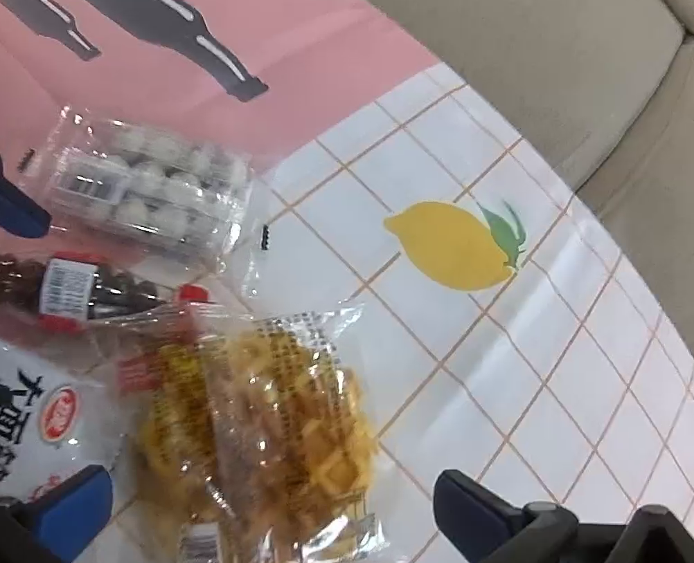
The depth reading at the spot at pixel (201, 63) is 9.9 inches.
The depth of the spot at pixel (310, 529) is 6.0 inches.
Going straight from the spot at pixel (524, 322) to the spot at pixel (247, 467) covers 6.4 inches.
